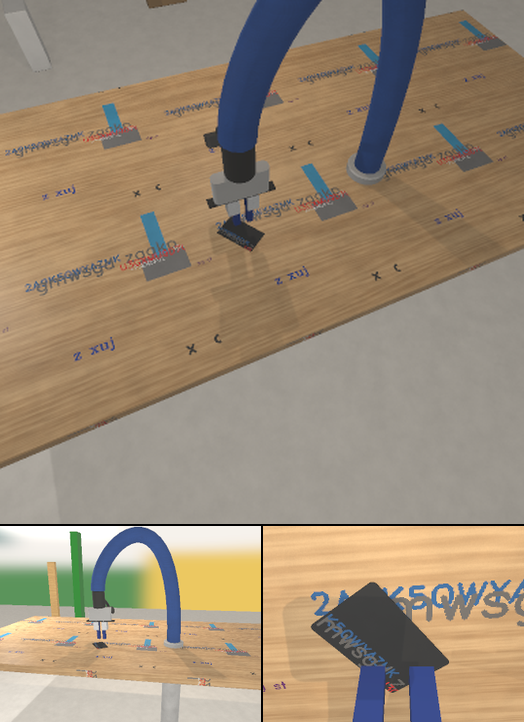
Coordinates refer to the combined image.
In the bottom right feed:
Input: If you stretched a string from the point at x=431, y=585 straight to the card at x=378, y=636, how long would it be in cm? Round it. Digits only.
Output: 5
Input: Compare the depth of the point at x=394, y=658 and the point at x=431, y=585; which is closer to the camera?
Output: point at x=431, y=585
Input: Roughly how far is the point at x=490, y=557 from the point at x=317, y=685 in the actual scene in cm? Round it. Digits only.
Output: 15
